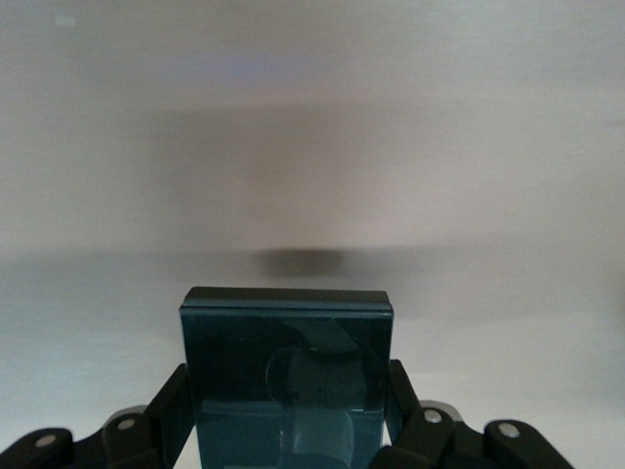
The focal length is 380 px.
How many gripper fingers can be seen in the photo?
There are two gripper fingers.
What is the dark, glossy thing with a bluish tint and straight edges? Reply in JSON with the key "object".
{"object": "a flat-faced rectangular object with a shiny dark surface"}
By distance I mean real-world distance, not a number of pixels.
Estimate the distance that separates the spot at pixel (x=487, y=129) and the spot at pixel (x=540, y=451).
9.8 centimeters
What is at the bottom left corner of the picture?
It is a black jointed gripper finger with round metal fasteners.
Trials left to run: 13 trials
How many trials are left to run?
There are 13 trials left to run.
